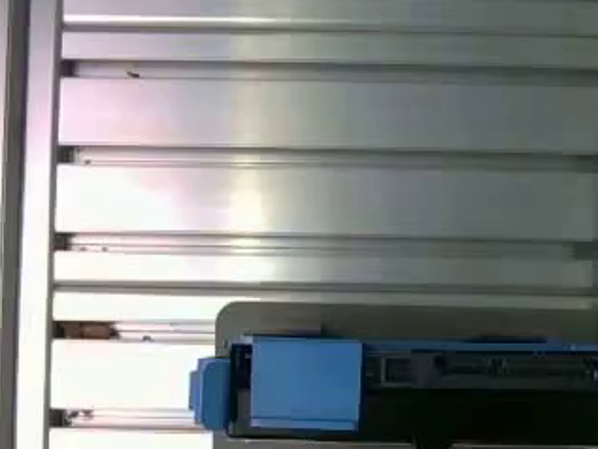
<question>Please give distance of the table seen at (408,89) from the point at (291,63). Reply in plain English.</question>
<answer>A string stretched from the table seen at (408,89) to the point at (291,63) would measure 5.5 cm.</answer>
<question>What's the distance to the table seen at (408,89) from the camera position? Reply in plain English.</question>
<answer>The camera's distance to the table seen at (408,89) comes out to 34.9 cm.</answer>
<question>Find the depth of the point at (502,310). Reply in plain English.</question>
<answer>The distance from the camera to the point at (502,310) is 33.0 cm.</answer>
